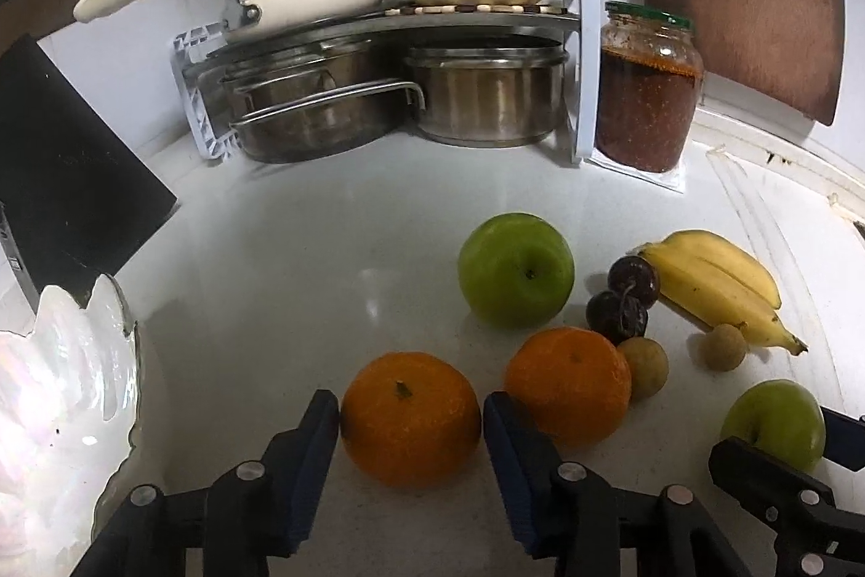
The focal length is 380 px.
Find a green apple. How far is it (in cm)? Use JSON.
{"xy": [515, 262], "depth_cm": 14.2}
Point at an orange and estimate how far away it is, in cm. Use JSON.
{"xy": [409, 412], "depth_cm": 10.7}
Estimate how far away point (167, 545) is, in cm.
5.4
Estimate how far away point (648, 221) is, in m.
0.220
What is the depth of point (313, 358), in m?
0.172
